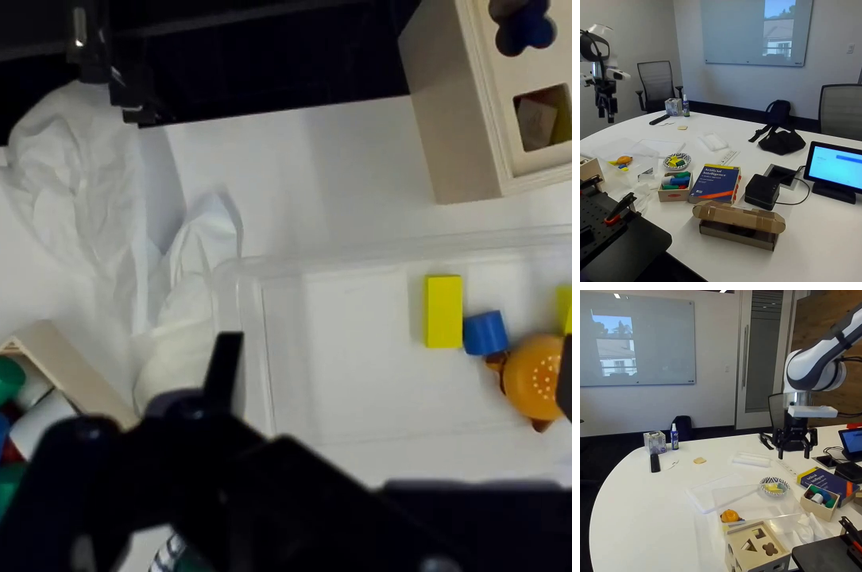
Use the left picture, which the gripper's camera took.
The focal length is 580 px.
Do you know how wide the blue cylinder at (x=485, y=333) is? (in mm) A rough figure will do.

34

